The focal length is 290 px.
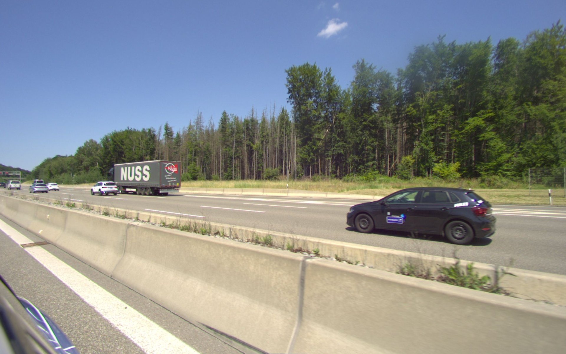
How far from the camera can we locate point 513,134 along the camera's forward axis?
45611 mm

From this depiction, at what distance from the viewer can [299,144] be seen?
77.9 m

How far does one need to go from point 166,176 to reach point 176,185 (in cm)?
138

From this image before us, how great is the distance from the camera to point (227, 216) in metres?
13.6

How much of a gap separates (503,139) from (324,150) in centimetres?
3381

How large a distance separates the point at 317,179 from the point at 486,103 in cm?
2927

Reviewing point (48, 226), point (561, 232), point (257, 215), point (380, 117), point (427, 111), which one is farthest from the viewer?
point (380, 117)

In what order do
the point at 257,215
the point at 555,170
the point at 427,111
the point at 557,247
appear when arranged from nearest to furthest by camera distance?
the point at 557,247 < the point at 257,215 < the point at 555,170 < the point at 427,111

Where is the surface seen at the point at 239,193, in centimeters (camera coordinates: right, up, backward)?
(-500, -214, -3762)

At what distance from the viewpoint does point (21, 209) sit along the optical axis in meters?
10.9

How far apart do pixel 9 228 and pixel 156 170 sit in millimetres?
24192

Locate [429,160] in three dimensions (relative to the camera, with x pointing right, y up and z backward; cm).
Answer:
(2530, 252, -4931)

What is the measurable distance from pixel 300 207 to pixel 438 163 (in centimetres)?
4419

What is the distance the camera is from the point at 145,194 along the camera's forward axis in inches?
1387

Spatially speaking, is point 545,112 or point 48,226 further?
point 545,112

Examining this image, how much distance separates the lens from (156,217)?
13.6 m

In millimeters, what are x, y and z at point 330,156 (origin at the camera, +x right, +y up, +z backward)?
(12123, 4477, -68658)

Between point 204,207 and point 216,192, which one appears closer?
point 204,207

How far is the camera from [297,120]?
226 ft

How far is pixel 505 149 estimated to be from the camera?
41.6 meters

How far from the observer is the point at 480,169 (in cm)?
4876

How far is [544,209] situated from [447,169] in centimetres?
2976
